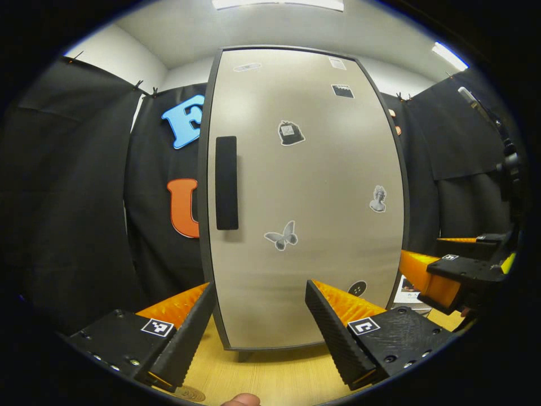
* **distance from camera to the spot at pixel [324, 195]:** 10.1 inches
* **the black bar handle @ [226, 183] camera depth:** 9.2 inches
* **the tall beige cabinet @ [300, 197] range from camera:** 10.0 inches
